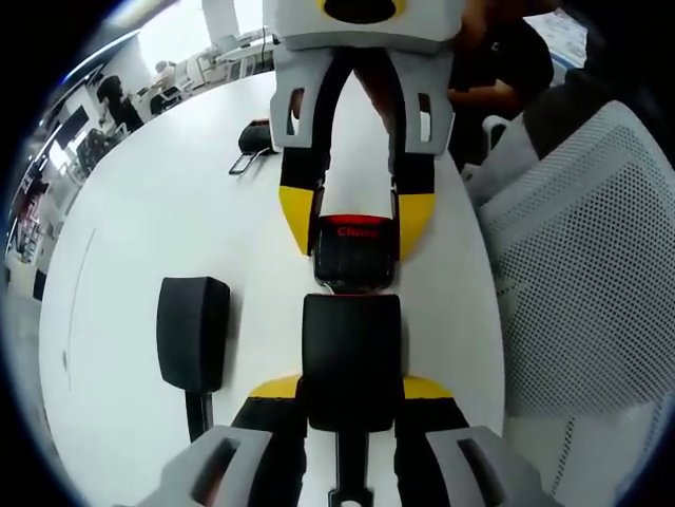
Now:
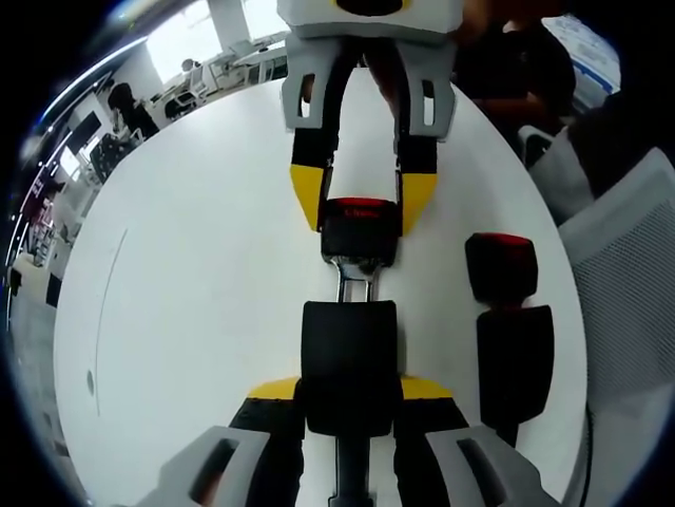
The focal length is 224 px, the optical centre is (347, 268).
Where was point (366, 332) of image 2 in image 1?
[191, 299]
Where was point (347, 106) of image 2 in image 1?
hidden
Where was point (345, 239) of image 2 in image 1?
moved
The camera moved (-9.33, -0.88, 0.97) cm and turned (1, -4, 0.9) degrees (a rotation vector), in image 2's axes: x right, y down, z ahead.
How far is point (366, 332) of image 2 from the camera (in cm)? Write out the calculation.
Same point in image 1: (191, 299)
Lens distortion: too large to triangulate
Depth ≈ 10.4 cm
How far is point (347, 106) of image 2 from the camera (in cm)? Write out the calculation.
Same point in image 1: hidden, so can't triangulate
Depth ≈ 25.7 cm
